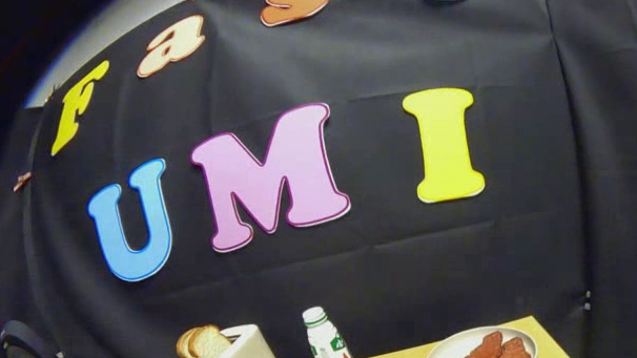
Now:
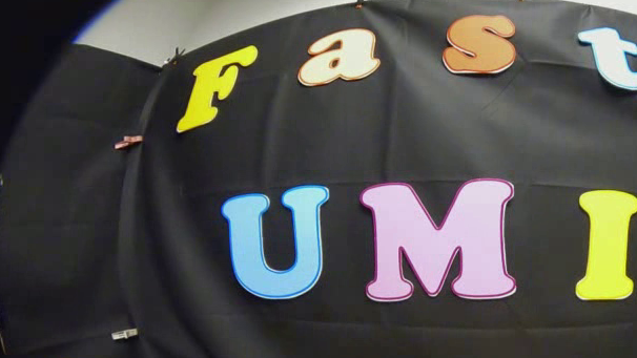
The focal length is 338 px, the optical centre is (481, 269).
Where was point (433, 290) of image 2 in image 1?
[270, 226]
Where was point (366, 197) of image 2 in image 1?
[195, 156]
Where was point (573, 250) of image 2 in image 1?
[406, 154]
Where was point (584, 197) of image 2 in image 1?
[408, 100]
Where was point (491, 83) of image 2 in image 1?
[306, 25]
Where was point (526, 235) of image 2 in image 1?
[350, 149]
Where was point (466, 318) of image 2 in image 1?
[310, 249]
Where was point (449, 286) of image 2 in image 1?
[284, 218]
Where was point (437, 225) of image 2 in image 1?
[261, 161]
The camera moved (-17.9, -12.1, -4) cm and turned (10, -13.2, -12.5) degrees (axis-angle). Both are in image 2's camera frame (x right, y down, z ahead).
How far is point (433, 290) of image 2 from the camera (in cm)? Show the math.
Same point in image 1: (270, 226)
Lens distortion: too large to triangulate
Estimated depth ~ 79.3 cm
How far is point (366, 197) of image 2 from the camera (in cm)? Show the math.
Same point in image 1: (195, 156)
Lens distortion: too large to triangulate
Estimated depth ~ 75.9 cm
